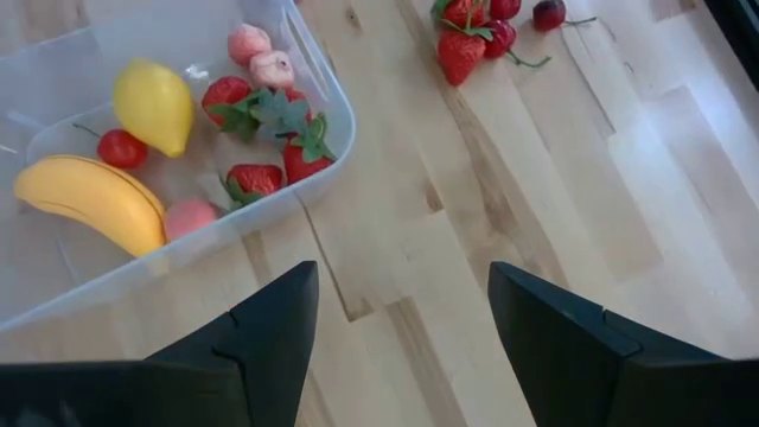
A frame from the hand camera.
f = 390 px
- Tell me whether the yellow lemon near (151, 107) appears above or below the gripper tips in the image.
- above
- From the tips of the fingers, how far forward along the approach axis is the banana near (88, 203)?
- 10 cm
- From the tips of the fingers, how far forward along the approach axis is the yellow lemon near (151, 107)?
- 13 cm
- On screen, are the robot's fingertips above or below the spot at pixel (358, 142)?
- below
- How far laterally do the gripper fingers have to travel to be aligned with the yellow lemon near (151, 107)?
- 14 cm to the left
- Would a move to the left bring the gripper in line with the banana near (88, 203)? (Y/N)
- Y
